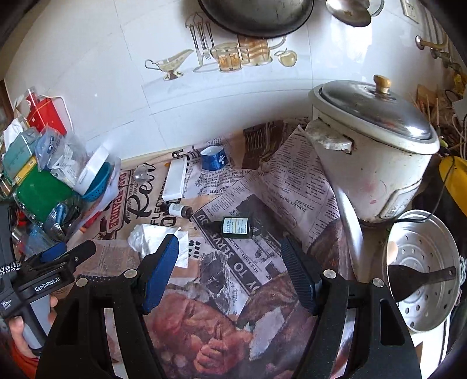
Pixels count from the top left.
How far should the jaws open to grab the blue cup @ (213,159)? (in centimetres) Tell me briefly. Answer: The blue cup @ (213,159) has a width of 7.0 cm.
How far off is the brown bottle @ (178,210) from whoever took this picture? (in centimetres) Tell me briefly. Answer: The brown bottle @ (178,210) is at a depth of 36.4 cm.
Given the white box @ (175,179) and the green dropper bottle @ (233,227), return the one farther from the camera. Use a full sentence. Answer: Between the green dropper bottle @ (233,227) and the white box @ (175,179), the one that lies farther from the camera is the white box.
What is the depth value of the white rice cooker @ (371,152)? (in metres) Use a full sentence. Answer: The white rice cooker @ (371,152) has a depth from the camera of 0.164 m.
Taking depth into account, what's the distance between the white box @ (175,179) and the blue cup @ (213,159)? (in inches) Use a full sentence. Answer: Going straight from the white box @ (175,179) to the blue cup @ (213,159) covers 4.4 in.
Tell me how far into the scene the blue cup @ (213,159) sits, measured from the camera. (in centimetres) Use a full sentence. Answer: From where the picture was taken, the blue cup @ (213,159) is about 43.9 cm away.
